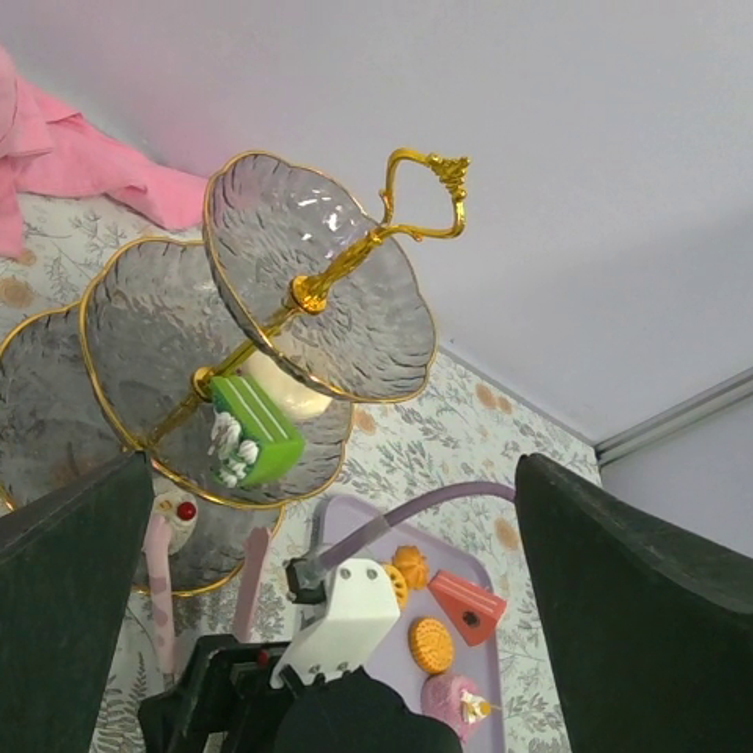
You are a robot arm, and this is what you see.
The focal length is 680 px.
- Where along the depth axis is the green cake near (256, 438), counting from the camera (inches)? Tell me briefly.
- 15.4 inches from the camera.
- Check whether the green cake near (256, 438) measures more than 0.9 inches from side to side.
- yes
- What's the distance from my viewpoint to the lilac tray near (482, 659) (inches)? Tell me briefly.
- It's about 25.6 inches away.
